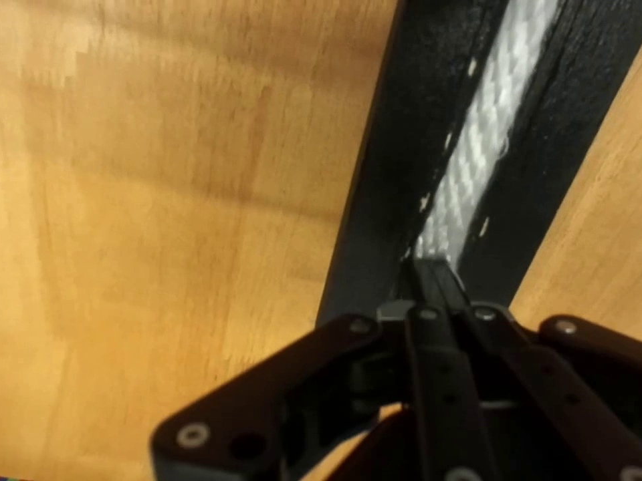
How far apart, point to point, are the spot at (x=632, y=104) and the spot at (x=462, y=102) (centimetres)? approximately 10.4 centimetres
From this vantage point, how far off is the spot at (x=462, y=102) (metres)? approximately 0.140 metres
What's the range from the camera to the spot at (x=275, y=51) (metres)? approximately 0.191 metres
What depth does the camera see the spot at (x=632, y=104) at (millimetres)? approximately 195 millimetres
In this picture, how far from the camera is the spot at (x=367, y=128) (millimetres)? approximately 150 millimetres
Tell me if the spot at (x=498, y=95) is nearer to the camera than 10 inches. yes
